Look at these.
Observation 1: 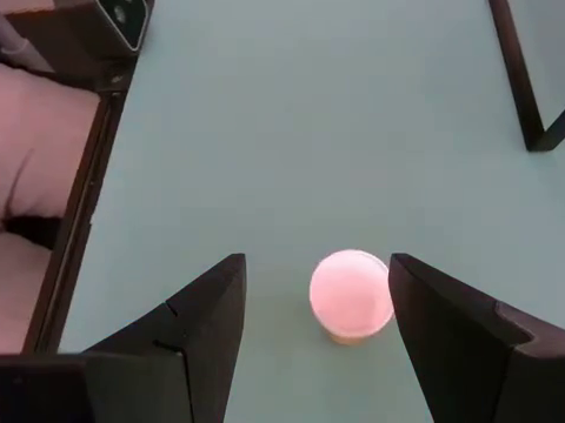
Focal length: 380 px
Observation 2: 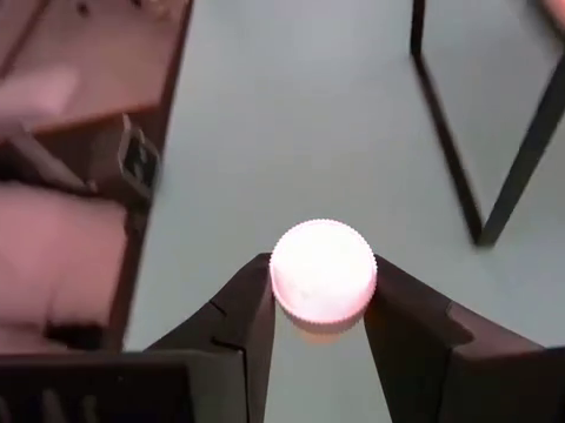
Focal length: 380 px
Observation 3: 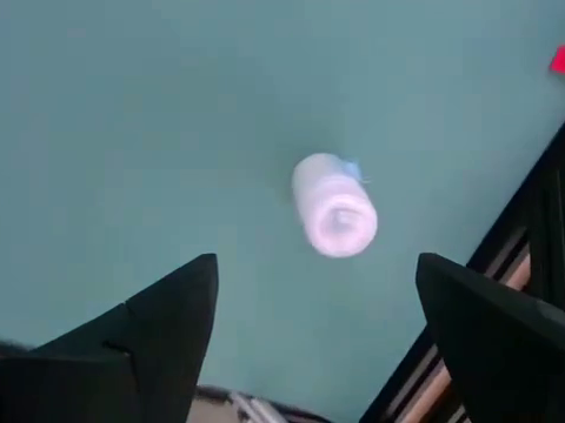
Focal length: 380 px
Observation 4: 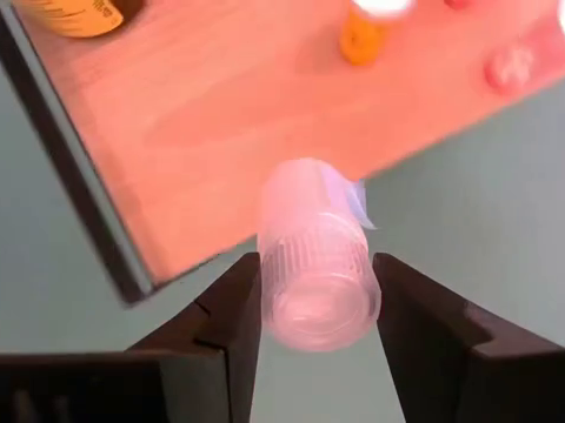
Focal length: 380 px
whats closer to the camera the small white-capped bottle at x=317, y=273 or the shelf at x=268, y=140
the small white-capped bottle
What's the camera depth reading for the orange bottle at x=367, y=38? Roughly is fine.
~18 cm
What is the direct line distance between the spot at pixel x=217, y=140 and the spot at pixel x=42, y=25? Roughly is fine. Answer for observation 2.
~272 cm
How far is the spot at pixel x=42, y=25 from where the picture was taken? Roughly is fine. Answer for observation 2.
~237 cm
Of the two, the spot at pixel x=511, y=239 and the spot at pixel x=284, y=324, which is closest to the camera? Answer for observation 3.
the spot at pixel x=511, y=239
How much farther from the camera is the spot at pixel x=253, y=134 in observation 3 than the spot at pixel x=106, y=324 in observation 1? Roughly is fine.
3 cm
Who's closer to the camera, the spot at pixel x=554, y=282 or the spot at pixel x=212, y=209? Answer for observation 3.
the spot at pixel x=554, y=282
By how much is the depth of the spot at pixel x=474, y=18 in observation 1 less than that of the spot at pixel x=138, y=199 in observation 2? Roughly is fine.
6 cm
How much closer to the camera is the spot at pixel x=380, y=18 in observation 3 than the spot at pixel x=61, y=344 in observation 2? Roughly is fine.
30 cm
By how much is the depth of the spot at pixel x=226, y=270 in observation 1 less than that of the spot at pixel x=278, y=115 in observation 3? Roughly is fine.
11 cm
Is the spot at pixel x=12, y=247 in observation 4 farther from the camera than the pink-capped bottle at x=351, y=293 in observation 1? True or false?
true
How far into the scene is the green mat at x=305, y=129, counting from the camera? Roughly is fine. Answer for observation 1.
~21 cm
